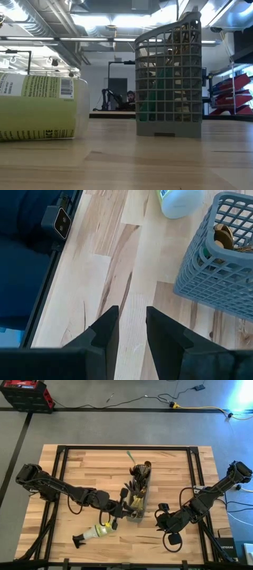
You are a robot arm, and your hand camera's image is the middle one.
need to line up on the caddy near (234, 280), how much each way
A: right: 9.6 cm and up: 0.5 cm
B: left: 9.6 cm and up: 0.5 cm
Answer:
A
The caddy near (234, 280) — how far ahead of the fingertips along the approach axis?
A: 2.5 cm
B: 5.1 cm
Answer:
B
